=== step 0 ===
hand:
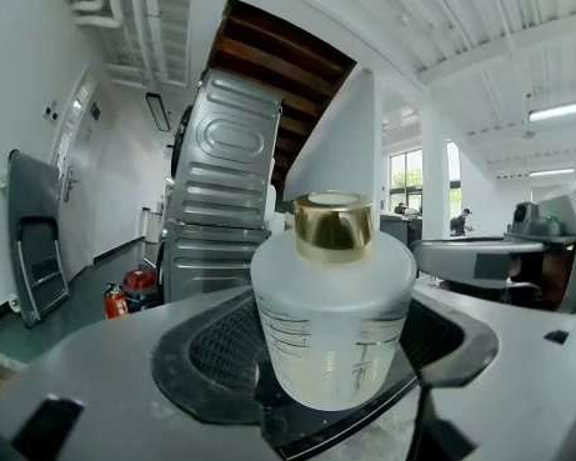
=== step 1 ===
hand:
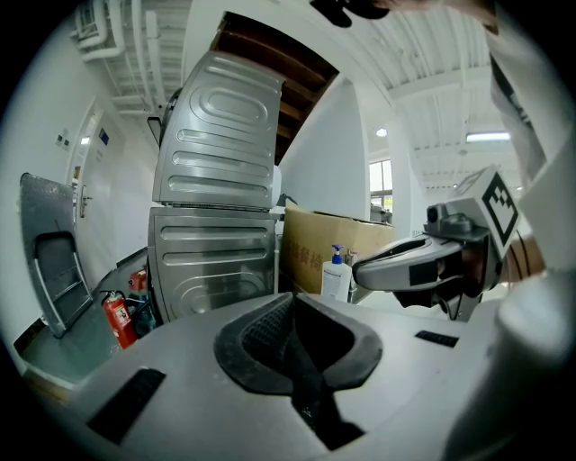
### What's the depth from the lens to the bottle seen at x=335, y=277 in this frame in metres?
About 0.35 metres.

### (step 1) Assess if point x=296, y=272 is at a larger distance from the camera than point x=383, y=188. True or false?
False.

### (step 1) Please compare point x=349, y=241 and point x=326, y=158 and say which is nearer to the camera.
Point x=349, y=241.

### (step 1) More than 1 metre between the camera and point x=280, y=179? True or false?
False.

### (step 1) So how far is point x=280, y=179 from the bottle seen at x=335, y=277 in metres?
About 0.52 metres.

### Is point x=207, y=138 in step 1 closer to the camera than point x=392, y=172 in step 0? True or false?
True.

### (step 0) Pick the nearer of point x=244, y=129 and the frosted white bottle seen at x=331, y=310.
The frosted white bottle seen at x=331, y=310.

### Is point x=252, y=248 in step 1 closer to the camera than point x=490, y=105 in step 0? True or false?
True.

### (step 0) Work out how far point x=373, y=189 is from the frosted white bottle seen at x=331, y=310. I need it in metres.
About 1.44 metres.

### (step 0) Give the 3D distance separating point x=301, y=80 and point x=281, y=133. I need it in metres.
About 0.71 metres.

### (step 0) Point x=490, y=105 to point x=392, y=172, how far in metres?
About 4.59 metres.

